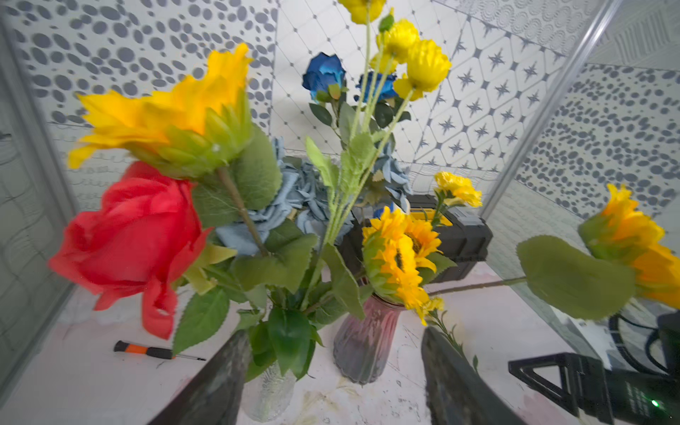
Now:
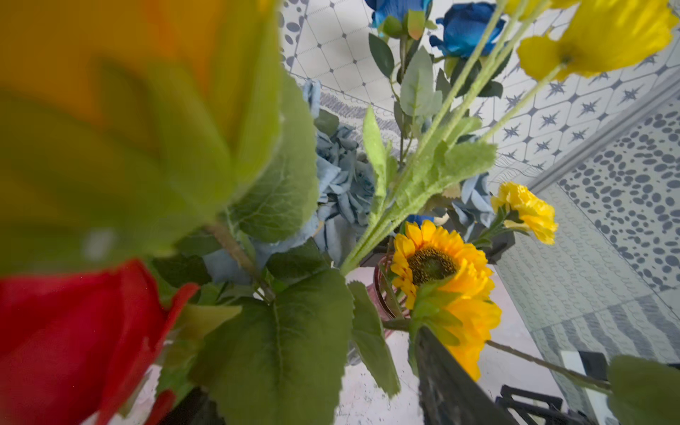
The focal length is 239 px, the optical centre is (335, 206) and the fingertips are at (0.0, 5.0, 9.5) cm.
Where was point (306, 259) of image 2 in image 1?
[289, 233]
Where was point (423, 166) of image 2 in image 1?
[344, 158]
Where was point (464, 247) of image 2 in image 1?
[413, 222]
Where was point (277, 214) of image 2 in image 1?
[261, 189]
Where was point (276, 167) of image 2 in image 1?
[256, 165]
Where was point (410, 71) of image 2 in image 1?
[342, 118]
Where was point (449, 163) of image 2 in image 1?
[353, 149]
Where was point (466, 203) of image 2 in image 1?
[391, 182]
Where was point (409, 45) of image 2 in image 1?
[337, 104]
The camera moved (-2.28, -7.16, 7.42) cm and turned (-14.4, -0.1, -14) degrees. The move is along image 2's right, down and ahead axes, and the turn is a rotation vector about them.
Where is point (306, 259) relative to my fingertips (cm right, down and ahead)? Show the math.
Same point in image 1: (289, 233)
Lens distortion: small
Corrected for the turn = (289, 233) rotated by (14.4, 0.1, 14) degrees = (291, 161)
Disparity in y = 161 − 259 = -98 px
Pixels from centre = 161 − 206 = -45 px
Depth = (focal length × move down − pixels from centre × move ahead) ÷ disparity = (239 × (-7.16) − (-45) × 7.42) ÷ (-98) = (-1711.24 − (-333.9)) ÷ (-98) = -1377.34 ÷ (-98) = 14.1 cm
Right of the camera ≈ -1.7 cm
Down from the camera ≈ 2.9 cm
Offset = (right, down, depth) − fingertips = (-1.7, 2.9, 14.1) − (0.0, 5.0, 9.5) = (-1.7, -2.1, 4.6) cm
If I closed now, would that point be between the fingertips? no
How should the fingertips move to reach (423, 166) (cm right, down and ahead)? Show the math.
Same point in image 1: (344, 158)
Lens distortion: small
Corrected for the turn = (344, 158) rotated by (14.4, 0.1, 14) degrees = (365, 95)
Disparity in y = 95 − 166 = -71 px
Pixels from centre = 95 − 206 = -111 px
Depth = (focal length × move down − pixels from centre × move ahead) ÷ disparity = (239 × (-7.16) − (-111) × 7.42) ÷ (-71) = (-1711.24 − (-823.62)) ÷ (-71) = -887.62 ÷ (-71) = 12.5 cm
Right of the camera = (x − centre x) × depth ÷ focal length = (423 − 335) × 12.5 ÷ 239 = 4.6 cm
Down from the camera = (y − centre y) × depth ÷ focal length = (166 − 206) × 12.5 ÷ 239 = -2.1 cm
Offset = (right, down, depth) − fingertips = (4.6, -2.1, 12.5) − (0.0, 5.0, 9.5) = (4.6, -7.1, 3.0) cm
If I closed now, would that point be between the fingertips? no
